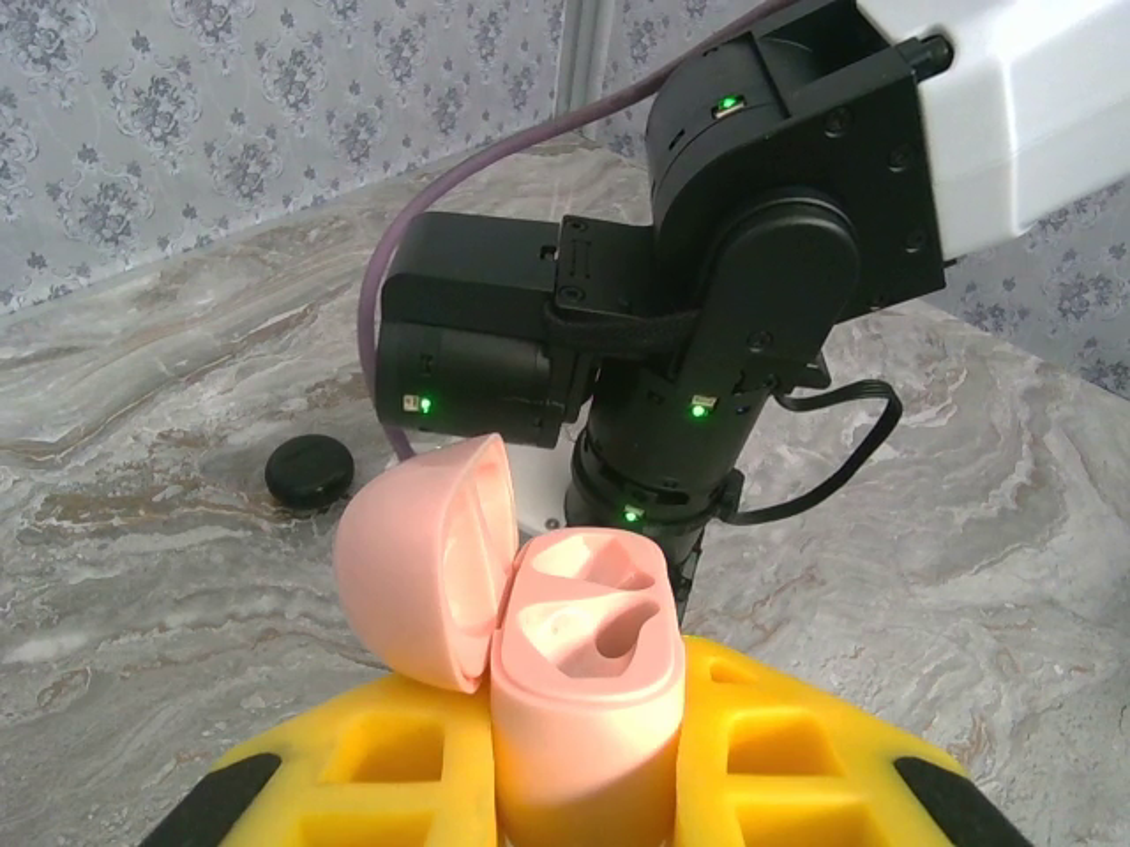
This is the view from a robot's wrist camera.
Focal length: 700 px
**Going straight to the moulded wells near column 594, row 600 from the black disc near column 315, row 470, does the wrist move toward the image's right or left side? Answer in JSON.**
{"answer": "right"}

**Scanning the image like a line of Arabic text, which would you come to first, the moulded wells near column 594, row 600 or the black disc near column 315, row 470? Answer in JSON.**
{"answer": "the moulded wells"}

**To focus on the moulded wells near column 594, row 600 instead of the black disc near column 315, row 470, should a photographer set the lens nearer or farther? Answer in JSON.**
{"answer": "nearer"}

